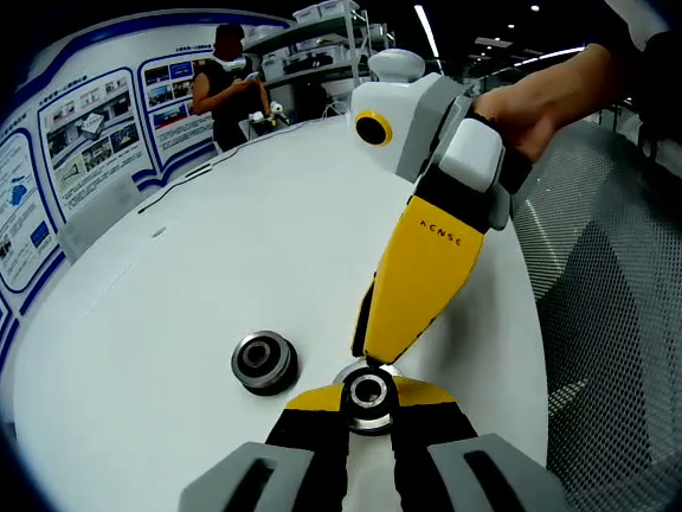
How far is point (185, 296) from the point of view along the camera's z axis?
9.24 inches

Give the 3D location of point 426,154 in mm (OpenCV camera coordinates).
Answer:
(53, -65, 144)

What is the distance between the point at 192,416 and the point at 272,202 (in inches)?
13.08

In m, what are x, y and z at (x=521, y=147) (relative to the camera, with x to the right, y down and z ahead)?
(0.119, -0.076, 0.125)

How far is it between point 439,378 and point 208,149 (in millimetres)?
2771

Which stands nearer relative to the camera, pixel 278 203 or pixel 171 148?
pixel 278 203

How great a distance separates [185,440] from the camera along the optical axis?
0.364ft

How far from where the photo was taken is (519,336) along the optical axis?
0.445 ft

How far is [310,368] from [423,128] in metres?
0.17

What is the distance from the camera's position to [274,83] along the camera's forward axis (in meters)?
2.14

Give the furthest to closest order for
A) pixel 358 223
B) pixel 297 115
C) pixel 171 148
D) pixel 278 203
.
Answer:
pixel 297 115, pixel 171 148, pixel 278 203, pixel 358 223

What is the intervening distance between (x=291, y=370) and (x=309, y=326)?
0.04 metres

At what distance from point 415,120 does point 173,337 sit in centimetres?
26.2

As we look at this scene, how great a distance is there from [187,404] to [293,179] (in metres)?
0.42

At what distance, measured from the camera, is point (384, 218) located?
290mm

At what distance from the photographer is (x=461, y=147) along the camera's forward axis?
77 millimetres

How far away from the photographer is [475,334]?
14.7 centimetres

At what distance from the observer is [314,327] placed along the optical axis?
179 mm

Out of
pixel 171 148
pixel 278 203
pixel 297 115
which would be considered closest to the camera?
pixel 278 203

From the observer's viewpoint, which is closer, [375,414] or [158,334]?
[375,414]

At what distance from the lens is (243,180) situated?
21.80 inches

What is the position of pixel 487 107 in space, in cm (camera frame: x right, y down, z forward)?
(8.8, -9.5, 11.6)

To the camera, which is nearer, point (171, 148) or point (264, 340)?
point (264, 340)
